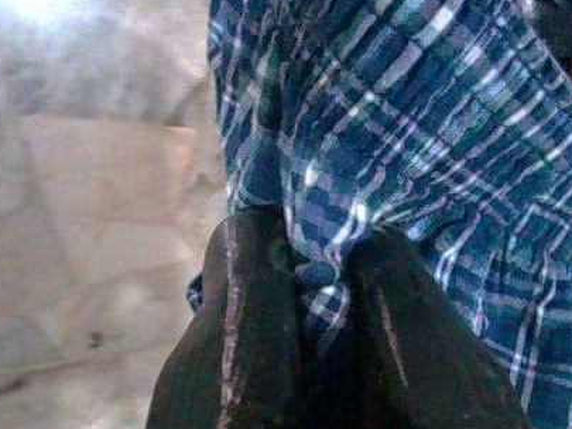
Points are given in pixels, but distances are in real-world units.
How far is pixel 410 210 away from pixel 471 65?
2.5cm

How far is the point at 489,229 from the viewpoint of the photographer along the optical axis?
0.362ft

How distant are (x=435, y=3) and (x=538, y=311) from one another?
2.77 inches

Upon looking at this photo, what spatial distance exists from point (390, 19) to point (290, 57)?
0.052 ft

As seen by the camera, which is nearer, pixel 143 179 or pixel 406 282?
pixel 406 282

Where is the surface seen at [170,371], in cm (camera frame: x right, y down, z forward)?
(-1.3, 1.8, 6.4)

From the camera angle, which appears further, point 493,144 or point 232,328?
point 493,144

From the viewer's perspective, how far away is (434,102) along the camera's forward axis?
0.086 metres

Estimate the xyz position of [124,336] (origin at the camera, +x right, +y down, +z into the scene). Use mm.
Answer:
(-228, 173, 807)

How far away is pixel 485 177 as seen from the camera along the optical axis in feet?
0.334

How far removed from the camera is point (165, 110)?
102.7cm

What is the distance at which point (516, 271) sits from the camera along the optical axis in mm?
117

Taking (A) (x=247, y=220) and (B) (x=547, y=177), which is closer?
(A) (x=247, y=220)

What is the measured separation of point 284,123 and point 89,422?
2.529 ft

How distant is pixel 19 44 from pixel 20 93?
5.93 inches

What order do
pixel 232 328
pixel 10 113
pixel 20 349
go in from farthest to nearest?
pixel 10 113
pixel 20 349
pixel 232 328

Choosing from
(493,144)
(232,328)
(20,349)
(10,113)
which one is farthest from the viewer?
(10,113)

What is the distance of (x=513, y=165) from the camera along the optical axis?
102 mm

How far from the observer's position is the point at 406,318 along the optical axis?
0.066 metres

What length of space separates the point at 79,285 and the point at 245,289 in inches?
33.05

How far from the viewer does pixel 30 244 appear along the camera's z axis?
88.1 cm

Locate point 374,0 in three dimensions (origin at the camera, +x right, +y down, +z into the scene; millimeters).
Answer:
(12, -28, 76)

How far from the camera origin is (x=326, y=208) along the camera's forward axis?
3.08 inches
